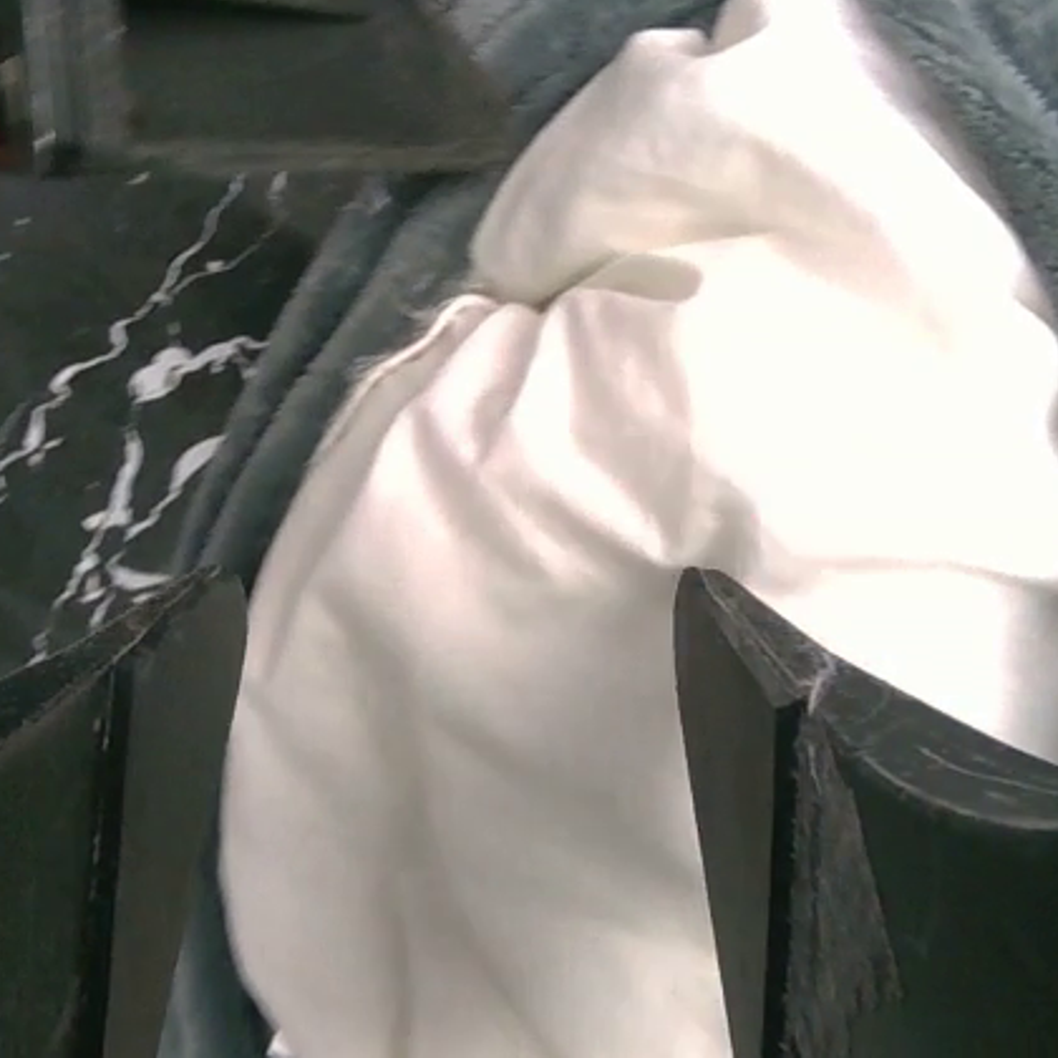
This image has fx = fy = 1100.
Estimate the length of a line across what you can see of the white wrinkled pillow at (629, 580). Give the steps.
Real span ≈ 15.1 cm
Edges: (223, 860), (1043, 296)
Span in the image = √((1043 − 223)² + (860 − 296)²) = 995 px
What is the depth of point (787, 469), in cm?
13.8
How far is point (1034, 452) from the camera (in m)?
0.13
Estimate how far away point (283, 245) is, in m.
0.35
